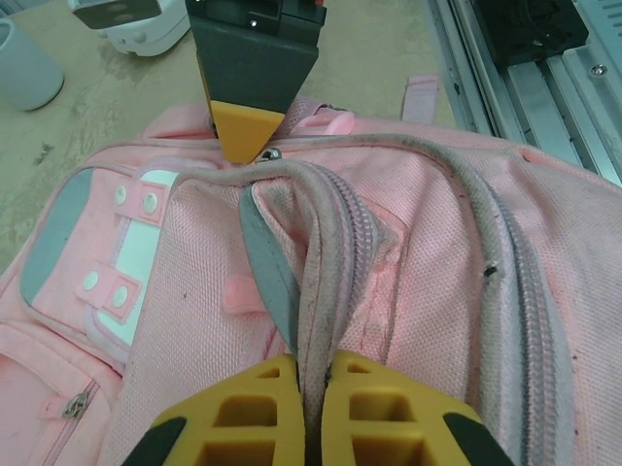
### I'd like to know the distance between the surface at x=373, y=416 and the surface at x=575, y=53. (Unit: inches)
14.3

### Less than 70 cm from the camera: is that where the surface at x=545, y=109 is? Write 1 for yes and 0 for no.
1

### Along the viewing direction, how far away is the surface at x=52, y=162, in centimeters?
42.3

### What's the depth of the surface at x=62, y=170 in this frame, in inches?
16.2

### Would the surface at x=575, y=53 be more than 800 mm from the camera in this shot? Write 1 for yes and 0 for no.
0

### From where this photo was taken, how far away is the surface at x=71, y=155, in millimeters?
419

